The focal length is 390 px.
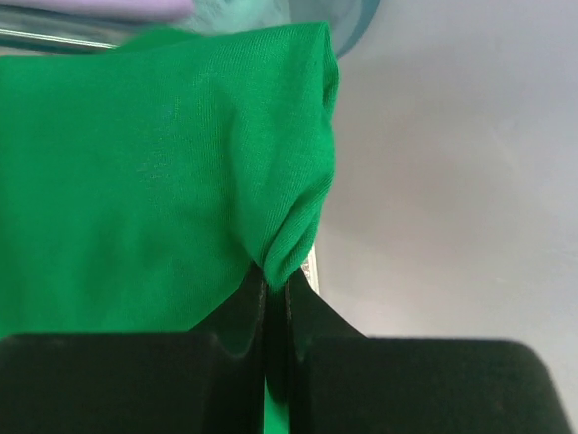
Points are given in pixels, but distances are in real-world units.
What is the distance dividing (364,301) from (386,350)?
34.3cm

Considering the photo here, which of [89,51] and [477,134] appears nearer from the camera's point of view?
[89,51]

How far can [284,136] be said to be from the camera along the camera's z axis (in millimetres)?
116

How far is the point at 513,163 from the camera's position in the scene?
22.1 centimetres

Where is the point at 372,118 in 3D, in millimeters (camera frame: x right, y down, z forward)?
(63, -75, 296)

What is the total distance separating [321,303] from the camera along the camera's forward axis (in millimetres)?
97

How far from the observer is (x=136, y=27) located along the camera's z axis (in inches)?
6.54

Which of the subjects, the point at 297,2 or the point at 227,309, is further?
the point at 297,2

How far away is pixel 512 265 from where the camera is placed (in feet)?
0.784

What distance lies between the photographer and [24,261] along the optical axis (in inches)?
5.67

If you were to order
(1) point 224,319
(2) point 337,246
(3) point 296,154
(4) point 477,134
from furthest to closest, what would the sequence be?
1. (2) point 337,246
2. (4) point 477,134
3. (3) point 296,154
4. (1) point 224,319

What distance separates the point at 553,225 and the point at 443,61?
0.373 feet

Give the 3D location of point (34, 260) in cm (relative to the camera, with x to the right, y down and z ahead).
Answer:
(-9.6, 1.6, 14.3)

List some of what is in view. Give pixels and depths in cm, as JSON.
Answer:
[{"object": "green shirt", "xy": [113, 191], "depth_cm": 13.4}]

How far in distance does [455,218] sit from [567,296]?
0.076 meters

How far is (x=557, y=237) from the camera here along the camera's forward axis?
213mm

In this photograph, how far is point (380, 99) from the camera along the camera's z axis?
28.5cm

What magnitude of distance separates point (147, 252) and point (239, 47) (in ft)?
0.246
